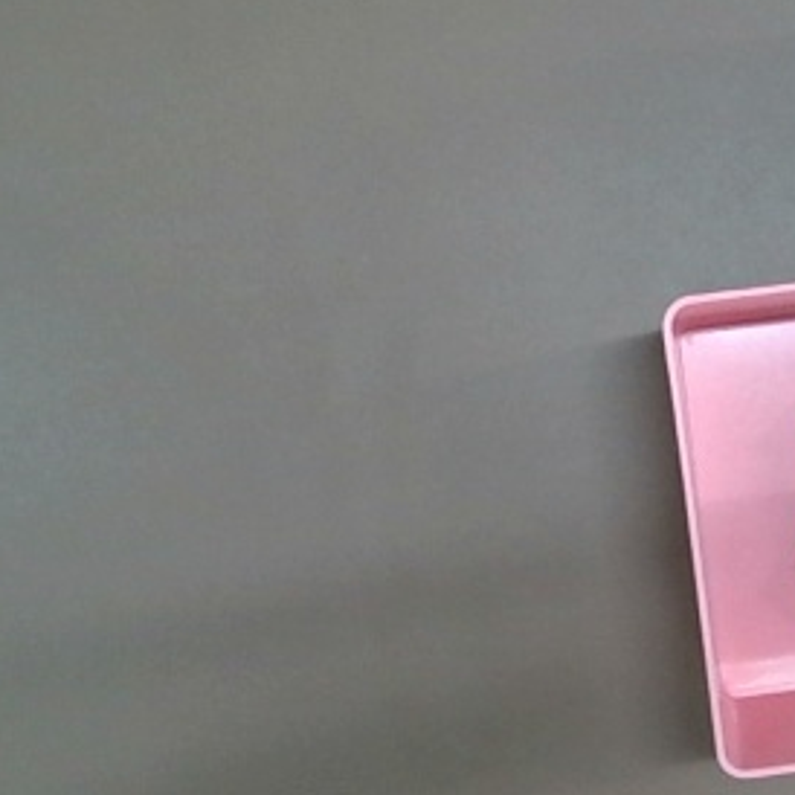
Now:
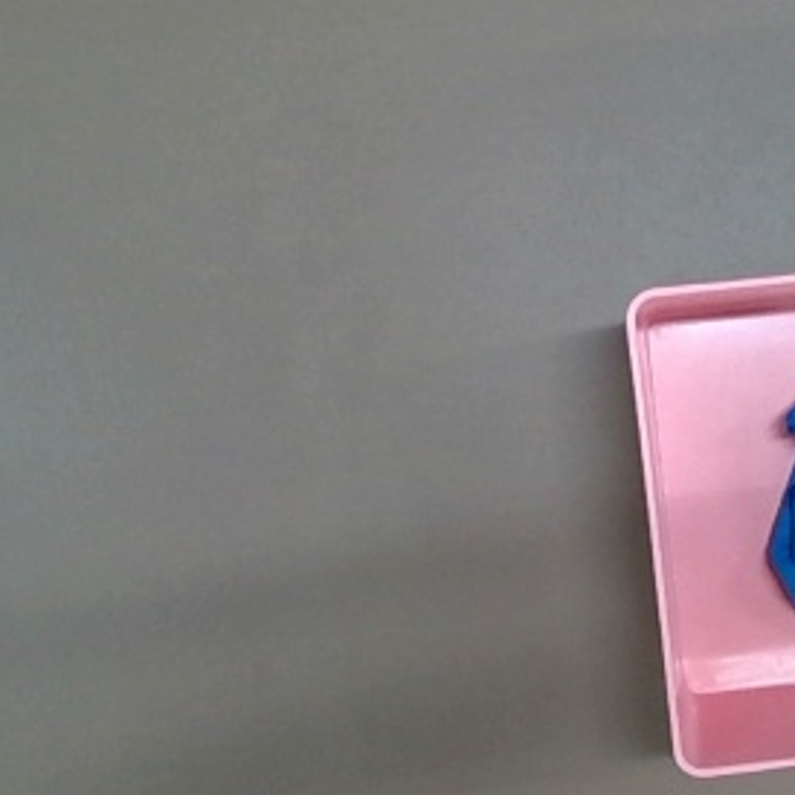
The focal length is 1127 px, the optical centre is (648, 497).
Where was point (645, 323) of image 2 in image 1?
[680, 330]
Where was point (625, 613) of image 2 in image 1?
[662, 618]
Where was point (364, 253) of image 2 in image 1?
[399, 268]
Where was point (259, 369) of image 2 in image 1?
[298, 384]
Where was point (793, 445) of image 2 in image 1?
out of view
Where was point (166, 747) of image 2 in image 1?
[212, 758]
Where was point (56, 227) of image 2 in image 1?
[98, 249]
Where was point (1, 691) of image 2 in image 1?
[49, 707]
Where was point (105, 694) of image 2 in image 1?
[152, 708]
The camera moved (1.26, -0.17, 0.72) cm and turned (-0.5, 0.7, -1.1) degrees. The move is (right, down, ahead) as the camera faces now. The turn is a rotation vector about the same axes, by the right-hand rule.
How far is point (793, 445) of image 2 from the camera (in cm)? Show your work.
Same point in image 1: out of view, so can't triangulate
Estimated depth ≈ 63.2 cm
